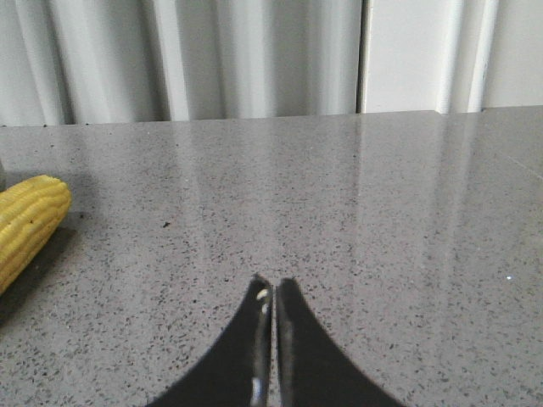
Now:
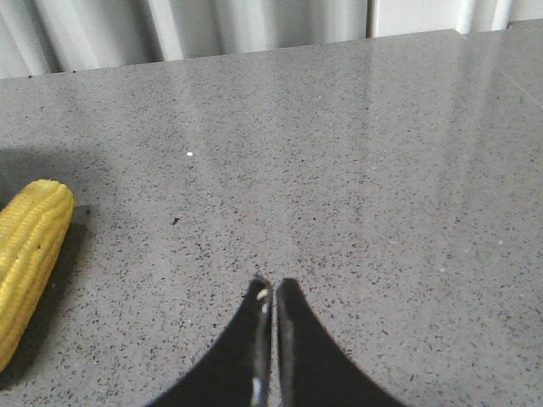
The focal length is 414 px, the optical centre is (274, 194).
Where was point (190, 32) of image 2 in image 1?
[198, 98]
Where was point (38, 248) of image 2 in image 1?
[31, 222]
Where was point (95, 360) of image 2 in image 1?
[68, 325]
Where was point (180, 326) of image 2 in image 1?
[159, 301]
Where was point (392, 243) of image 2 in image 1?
[375, 247]
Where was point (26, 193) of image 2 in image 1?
[28, 181]
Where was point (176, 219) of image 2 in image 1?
[167, 223]
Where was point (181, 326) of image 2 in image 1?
[161, 301]
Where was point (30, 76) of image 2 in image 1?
[45, 126]
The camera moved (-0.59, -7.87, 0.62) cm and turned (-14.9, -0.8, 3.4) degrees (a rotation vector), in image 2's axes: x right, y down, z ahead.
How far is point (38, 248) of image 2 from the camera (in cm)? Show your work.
In image 1: (31, 222)
Lens distortion: small
With the camera's turn undone = (31, 222) rotated by (14.9, 0.8, -3.4) degrees = (35, 128)
Parallax in y = 128 - 248 = -120 px
Pixels from centre = 128 - 194 = -66 px
Depth = (focal length · move down - pixels from centre · move ahead) / parallax = (414 · (-7.87) - (-66) · 0.62) / (-120) = (-3258.18 - (-40.92)) / (-120) = -3217.26 / (-120) = 26.8 cm
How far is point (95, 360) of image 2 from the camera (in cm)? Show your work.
In image 1: (68, 325)
Lens distortion: small
With the camera's turn undone = (68, 325) rotated by (14.9, 0.8, -3.4) degrees = (90, 224)
Parallax in y = 224 - 360 = -136 px
Pixels from centre = 224 - 194 = 30 px
Depth = (focal length · move down - pixels from centre · move ahead) / parallax = (414 · (-7.87) - 30 · 0.62) / (-136) = (-3258.18 - 18.6) / (-136) = -3276.78 / (-136) = 24.1 cm
